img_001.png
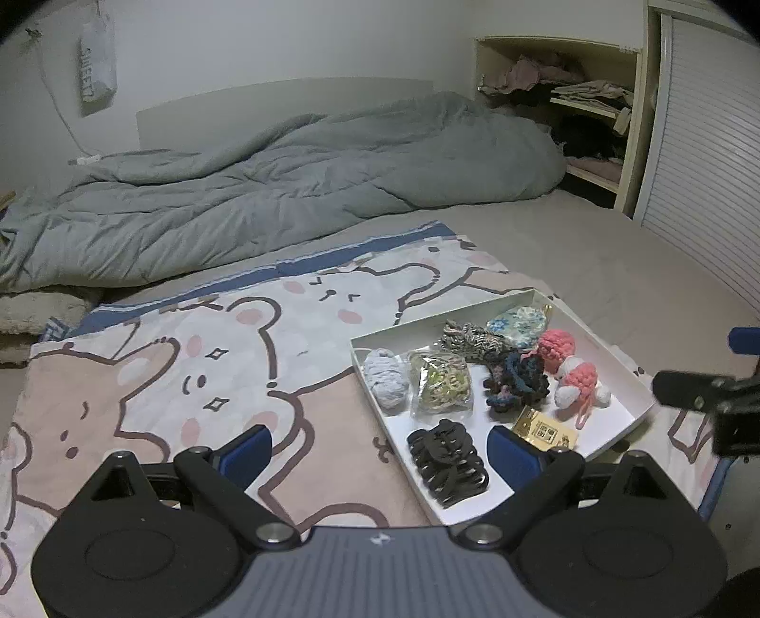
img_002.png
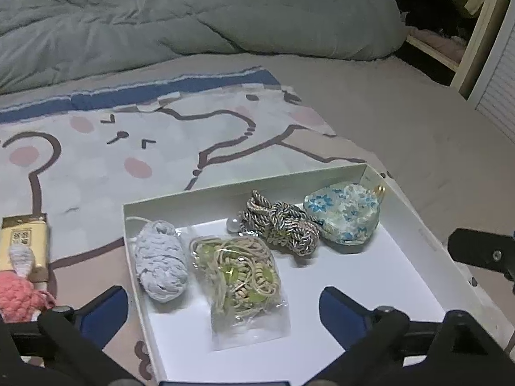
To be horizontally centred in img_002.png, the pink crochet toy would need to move right.
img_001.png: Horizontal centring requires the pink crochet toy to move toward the left.
